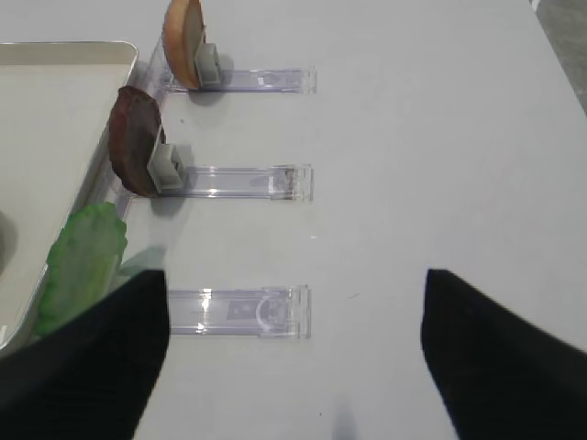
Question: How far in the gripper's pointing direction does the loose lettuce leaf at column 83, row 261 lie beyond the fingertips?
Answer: Approx. 14.7 cm.

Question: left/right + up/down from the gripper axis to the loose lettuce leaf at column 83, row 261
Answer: Left: 13.2 cm and down: 6.9 cm.

